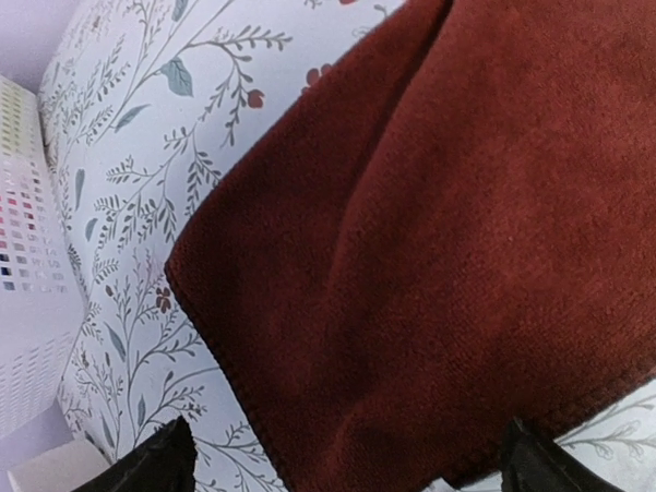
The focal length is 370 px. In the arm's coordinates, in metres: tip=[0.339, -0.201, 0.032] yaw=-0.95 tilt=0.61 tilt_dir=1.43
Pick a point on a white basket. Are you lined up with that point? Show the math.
White basket: at (42, 306)
Spot straight below the gripper: (372, 419)
Gap right in the picture ~ -0.207 m
Gap up in the picture ~ 0.018 m
Picture right, in the arm's axes = (cos(yaw), sin(yaw)) = (cos(-0.95), sin(-0.95)) = (0.582, -0.813)
Picture up, in the arm's axes = (-sin(yaw), cos(yaw)) = (0.813, 0.582)
Move = gap right * picture right + gap up * picture up = -0.207 * (0.582, -0.813) + 0.018 * (0.813, 0.582) = (-0.106, 0.179) m
Goal = tip + move = (0.339, -0.201) + (-0.106, 0.179) = (0.233, -0.022) m
Distance to move = sqrt((-0.106)**2 + 0.179**2) = 0.208 m
Lined up (within 0.02 m)? 0.208 >= 0.02, so no
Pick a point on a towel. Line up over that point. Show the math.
Towel: at (450, 251)
Spot straight below the gripper: (372, 419)
Gap right in the picture ~ 0.022 m
Gap up in the picture ~ 0.052 m
Picture right, in the arm's axes = (cos(yaw), sin(yaw)) = (cos(-0.95), sin(-0.95)) = (0.582, -0.813)
Picture up, in the arm's axes = (-sin(yaw), cos(yaw)) = (0.813, 0.582)
Move = gap right * picture right + gap up * picture up = 0.022 * (0.582, -0.813) + 0.052 * (0.813, 0.582) = (0.055, 0.012) m
Goal = tip + move = (0.339, -0.201) + (0.055, 0.012) = (0.394, -0.189) m
Distance to move = sqrt(0.055**2 + 0.012**2) = 0.056 m
Lined up already (within 0.02 m)? 0.056 >= 0.02, so no
